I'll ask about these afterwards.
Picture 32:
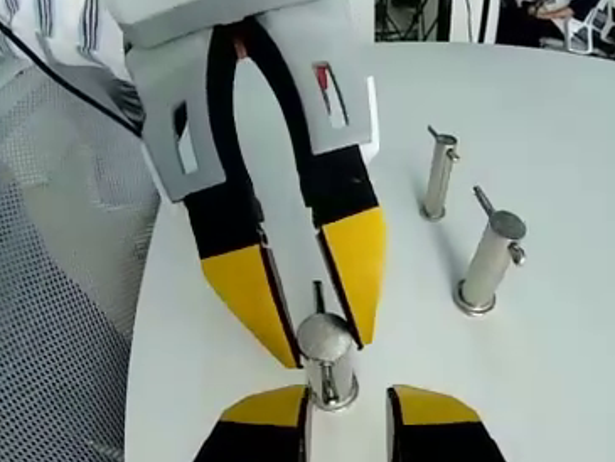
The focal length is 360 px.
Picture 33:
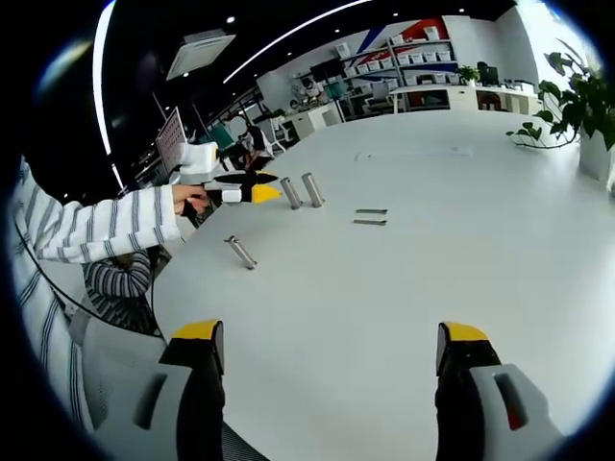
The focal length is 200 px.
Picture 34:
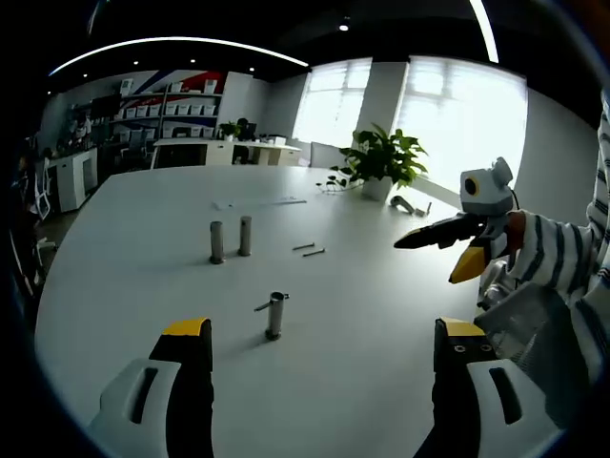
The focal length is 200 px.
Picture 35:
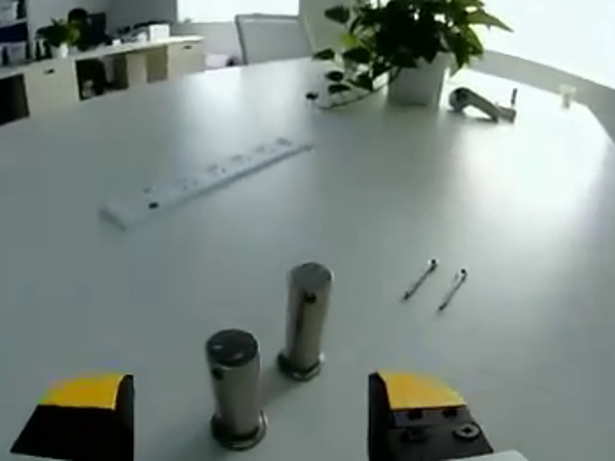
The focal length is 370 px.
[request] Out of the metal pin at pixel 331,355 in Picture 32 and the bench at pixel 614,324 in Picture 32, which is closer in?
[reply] The metal pin
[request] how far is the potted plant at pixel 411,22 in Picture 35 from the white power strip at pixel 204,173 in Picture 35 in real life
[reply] ~55.7 centimetres
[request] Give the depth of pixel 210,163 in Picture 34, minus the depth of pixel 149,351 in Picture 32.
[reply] 222.5 centimetres
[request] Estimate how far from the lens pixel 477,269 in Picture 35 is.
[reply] ~28.5 centimetres
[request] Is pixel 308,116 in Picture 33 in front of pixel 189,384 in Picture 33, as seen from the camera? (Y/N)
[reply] N
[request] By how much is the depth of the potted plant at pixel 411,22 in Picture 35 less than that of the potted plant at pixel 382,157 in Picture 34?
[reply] 15.6 centimetres
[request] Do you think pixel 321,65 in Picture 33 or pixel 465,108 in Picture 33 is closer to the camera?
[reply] Pixel 465,108 in Picture 33
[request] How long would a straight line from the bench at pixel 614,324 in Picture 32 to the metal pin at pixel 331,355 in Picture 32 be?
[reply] ~19.7 centimetres
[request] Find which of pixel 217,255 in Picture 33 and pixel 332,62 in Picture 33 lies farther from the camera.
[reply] Pixel 332,62 in Picture 33
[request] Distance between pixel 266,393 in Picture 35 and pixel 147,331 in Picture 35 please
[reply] ~8.4 centimetres
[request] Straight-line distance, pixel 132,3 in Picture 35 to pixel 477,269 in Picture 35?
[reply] ~519.2 centimetres
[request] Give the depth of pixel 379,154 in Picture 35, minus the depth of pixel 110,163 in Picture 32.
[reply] 21.8 centimetres
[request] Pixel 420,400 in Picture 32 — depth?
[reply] ~9.6 centimetres
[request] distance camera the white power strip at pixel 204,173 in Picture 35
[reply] ~39.9 centimetres
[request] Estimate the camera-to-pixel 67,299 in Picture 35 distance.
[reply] ~21.6 centimetres
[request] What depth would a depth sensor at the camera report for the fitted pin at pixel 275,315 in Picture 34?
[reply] ~18.2 centimetres
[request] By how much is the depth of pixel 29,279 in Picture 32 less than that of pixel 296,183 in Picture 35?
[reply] 21.0 centimetres
